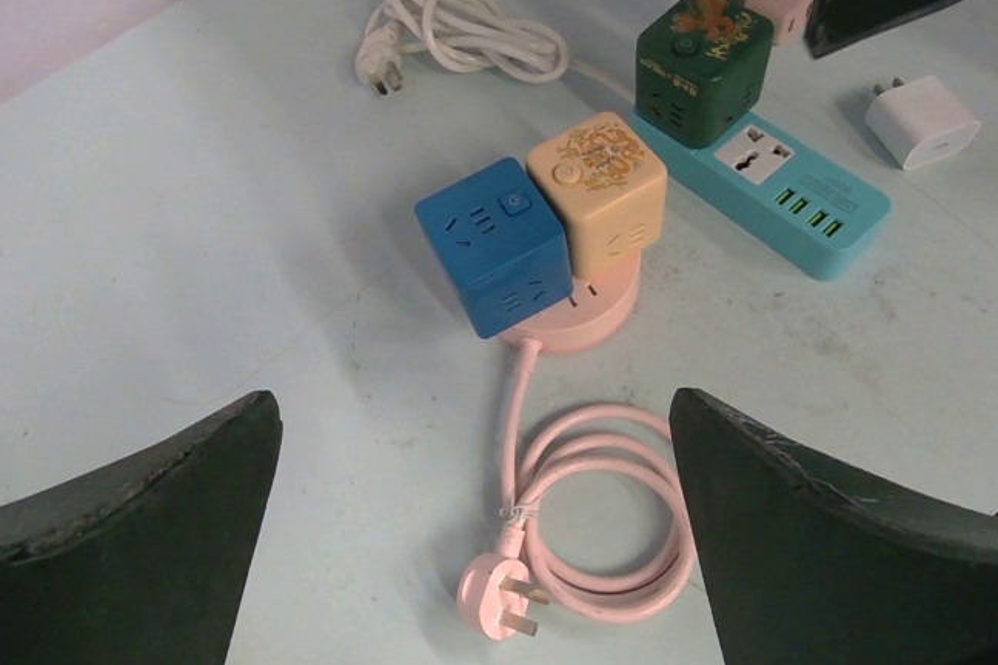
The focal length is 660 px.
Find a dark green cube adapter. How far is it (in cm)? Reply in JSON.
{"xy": [704, 45], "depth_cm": 35.1}
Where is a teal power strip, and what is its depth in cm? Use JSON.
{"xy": [776, 187], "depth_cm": 37.2}
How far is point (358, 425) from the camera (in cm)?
38.4
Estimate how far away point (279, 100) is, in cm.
52.3
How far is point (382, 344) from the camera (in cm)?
40.6
